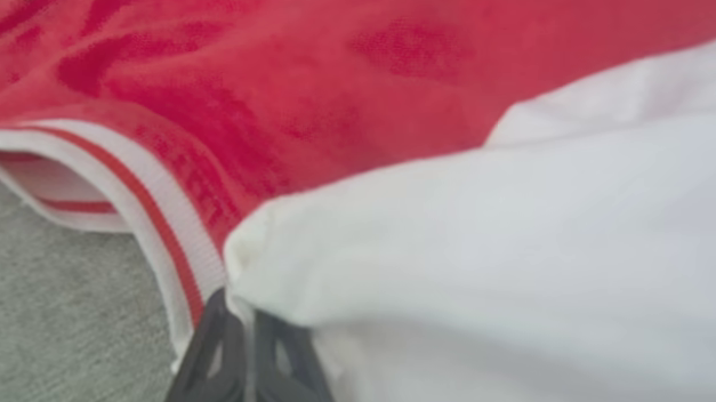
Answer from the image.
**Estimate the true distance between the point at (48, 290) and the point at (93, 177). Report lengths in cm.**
2.5 cm.

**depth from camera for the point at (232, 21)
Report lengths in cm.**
13.0 cm.

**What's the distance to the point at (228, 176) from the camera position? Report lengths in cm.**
11.0 cm.

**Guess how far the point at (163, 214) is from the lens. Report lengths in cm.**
9.9 cm.

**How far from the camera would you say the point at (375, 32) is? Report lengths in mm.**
124 mm.

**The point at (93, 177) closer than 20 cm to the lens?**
Yep.

